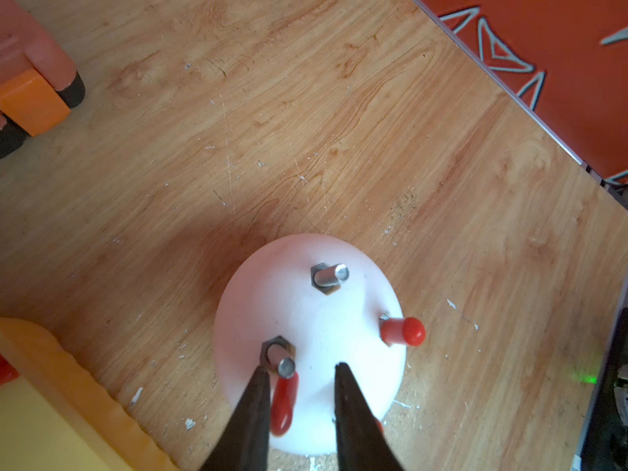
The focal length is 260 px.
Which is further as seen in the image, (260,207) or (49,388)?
(260,207)

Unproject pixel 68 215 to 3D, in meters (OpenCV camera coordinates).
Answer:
(-0.196, -0.015, 0.199)

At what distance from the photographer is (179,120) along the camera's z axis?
9.50 inches

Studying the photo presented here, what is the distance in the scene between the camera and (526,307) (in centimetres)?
31.0

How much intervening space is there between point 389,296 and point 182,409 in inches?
6.75

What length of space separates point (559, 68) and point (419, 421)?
50.0cm

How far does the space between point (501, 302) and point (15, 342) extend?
0.396m

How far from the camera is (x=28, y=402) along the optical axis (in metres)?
0.167

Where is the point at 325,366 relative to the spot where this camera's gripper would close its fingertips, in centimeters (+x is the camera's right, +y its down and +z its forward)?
(1.0, 0.7, 2.5)

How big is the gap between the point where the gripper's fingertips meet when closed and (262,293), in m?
0.046

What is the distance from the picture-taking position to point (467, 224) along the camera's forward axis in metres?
0.313

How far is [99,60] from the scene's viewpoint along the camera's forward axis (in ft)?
0.759

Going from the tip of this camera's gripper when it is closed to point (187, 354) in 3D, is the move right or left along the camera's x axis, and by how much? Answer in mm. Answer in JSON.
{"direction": "left", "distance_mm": 94}

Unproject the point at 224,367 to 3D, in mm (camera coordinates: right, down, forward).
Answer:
(-45, 62, 133)

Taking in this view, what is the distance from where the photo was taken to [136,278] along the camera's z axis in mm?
203

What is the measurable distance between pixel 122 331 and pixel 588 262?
0.517 m

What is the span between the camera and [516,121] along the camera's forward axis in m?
0.378

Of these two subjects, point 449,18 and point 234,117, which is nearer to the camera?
point 234,117

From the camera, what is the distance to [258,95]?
27.1 centimetres

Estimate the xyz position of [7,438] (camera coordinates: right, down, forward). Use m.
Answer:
(-0.197, 0.122, 0.162)

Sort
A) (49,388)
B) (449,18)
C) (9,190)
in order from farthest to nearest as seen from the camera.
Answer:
(449,18) → (9,190) → (49,388)

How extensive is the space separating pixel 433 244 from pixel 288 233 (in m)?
0.159

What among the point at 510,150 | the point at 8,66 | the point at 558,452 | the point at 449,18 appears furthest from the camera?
the point at 449,18

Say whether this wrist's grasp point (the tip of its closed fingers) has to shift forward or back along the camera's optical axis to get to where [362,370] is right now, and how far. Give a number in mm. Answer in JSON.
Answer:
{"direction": "forward", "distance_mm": 29}

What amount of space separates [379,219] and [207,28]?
266 millimetres

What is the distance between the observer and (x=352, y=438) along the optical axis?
6.7 centimetres
